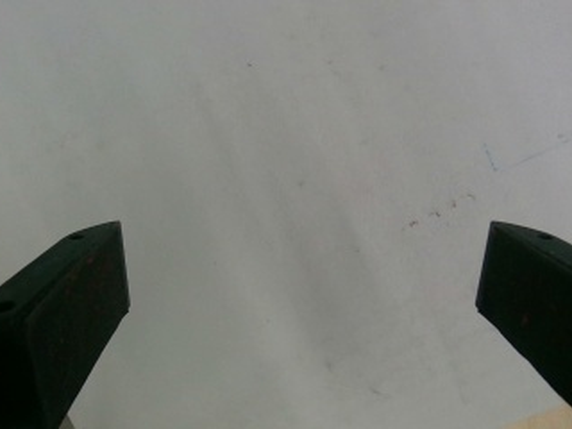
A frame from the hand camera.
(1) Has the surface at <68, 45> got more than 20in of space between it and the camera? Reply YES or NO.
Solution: NO.
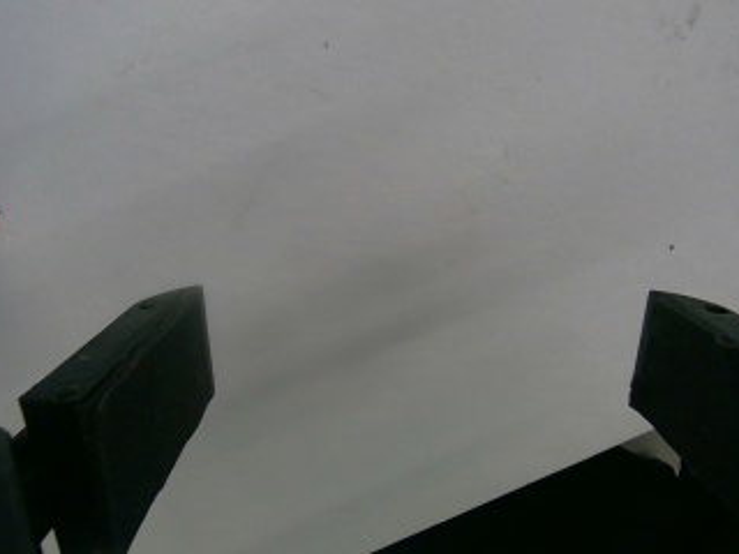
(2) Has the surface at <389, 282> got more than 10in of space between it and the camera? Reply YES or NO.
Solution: NO.
